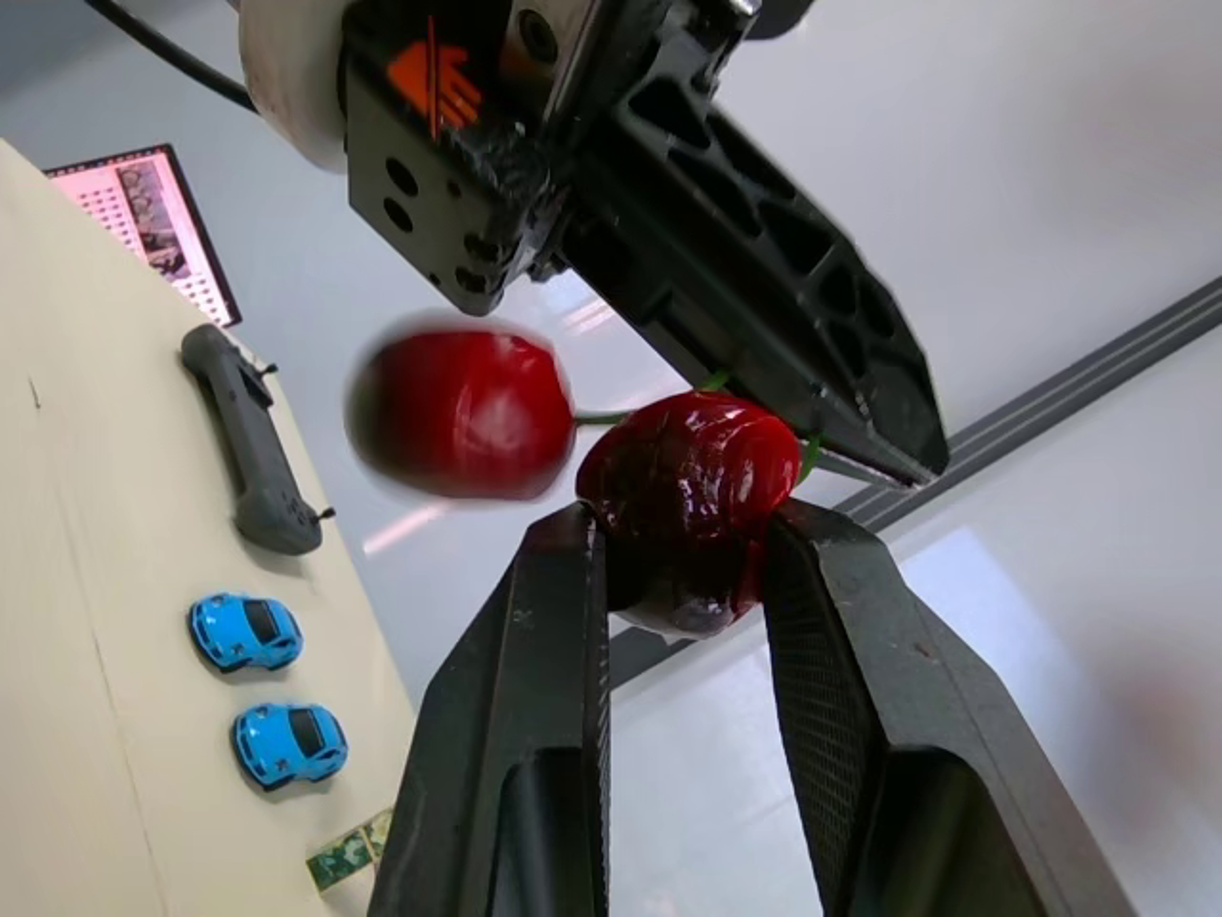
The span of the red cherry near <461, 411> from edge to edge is 3.6 cm.
